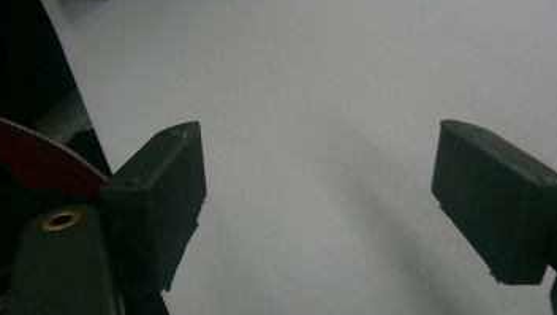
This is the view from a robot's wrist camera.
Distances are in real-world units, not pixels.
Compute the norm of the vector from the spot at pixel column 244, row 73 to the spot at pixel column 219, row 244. Approximately 11.3 cm.
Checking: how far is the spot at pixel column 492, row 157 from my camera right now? I'd estimate 7.7 cm.
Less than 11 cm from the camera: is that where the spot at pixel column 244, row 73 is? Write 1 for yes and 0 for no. 0
